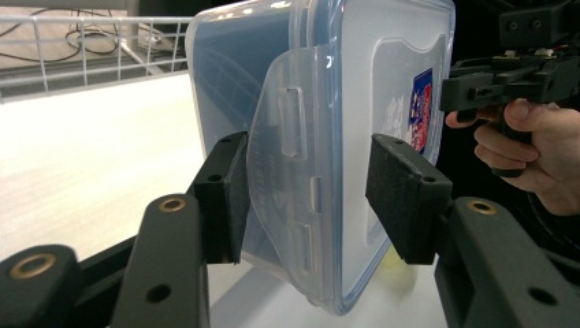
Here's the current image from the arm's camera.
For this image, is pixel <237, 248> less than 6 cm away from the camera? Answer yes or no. no
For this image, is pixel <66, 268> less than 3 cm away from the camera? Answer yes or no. no
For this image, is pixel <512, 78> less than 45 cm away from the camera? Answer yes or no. yes
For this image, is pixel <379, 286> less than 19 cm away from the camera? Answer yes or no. no
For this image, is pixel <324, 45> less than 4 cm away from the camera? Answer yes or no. no
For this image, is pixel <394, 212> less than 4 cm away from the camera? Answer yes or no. no
